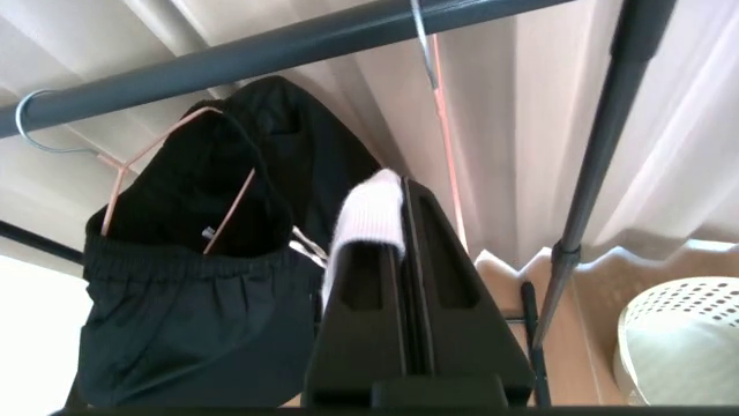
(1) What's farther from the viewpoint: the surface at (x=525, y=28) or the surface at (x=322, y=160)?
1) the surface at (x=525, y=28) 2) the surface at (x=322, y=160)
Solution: 2
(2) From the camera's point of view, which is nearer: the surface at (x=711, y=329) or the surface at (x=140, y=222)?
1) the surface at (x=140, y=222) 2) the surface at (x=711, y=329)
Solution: 1
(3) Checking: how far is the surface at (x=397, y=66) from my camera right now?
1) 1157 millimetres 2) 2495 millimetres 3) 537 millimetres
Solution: 3
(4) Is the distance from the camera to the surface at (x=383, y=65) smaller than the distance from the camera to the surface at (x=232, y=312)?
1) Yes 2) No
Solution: 2
